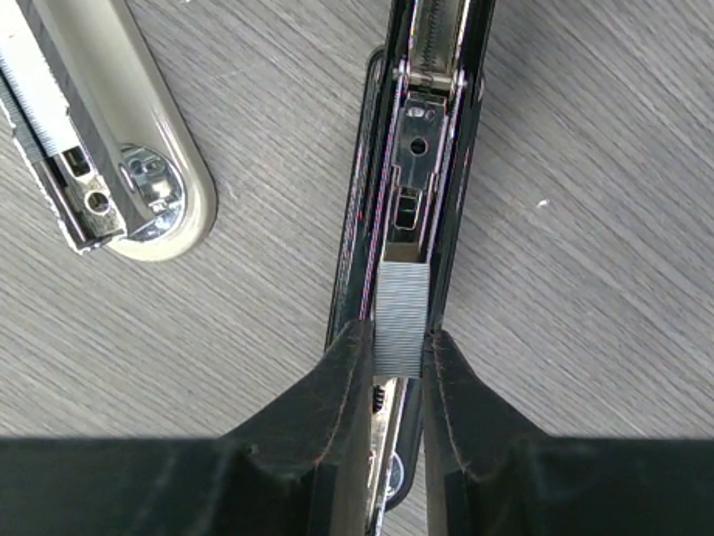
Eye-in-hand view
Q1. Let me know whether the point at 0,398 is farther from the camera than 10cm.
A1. Yes

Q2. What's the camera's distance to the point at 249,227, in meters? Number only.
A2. 0.186

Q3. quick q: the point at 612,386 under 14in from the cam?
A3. Yes

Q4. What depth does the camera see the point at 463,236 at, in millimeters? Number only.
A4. 182

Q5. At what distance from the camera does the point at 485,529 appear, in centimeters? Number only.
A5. 4.8

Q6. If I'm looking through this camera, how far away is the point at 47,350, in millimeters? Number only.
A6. 206

